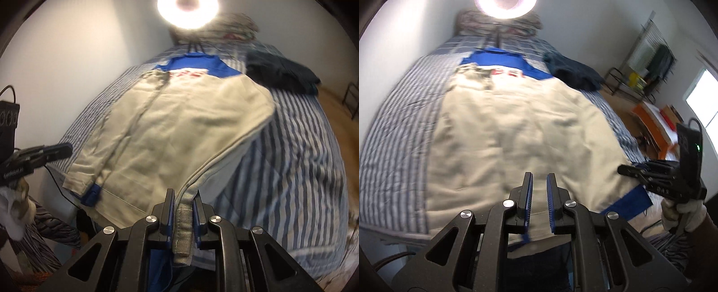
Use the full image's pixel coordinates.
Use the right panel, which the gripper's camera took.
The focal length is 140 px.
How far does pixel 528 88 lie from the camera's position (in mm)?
438

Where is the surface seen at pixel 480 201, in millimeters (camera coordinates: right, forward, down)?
(-86, 172, 86)

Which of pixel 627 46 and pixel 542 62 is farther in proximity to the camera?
pixel 627 46

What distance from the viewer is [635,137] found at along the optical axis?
1.256 m

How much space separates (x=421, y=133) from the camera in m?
0.214

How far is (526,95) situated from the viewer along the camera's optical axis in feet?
1.327

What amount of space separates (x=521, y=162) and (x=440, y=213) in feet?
0.574

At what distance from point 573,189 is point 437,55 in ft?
2.792

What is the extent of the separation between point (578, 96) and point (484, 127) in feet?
1.145

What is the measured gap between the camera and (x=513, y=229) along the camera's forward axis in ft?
0.211

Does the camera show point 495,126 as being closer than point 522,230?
No

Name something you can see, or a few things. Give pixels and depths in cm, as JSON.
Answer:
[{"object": "navy garment", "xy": [572, 71], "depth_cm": 53.7}]

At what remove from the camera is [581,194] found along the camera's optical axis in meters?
0.254

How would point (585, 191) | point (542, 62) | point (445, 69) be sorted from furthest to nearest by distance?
point (542, 62), point (445, 69), point (585, 191)

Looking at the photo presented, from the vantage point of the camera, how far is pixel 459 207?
0.156 metres

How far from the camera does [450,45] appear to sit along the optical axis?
587 mm

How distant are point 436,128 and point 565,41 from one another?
1921 mm

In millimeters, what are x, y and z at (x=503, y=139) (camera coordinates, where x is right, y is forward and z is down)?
(-73, 274, -4)
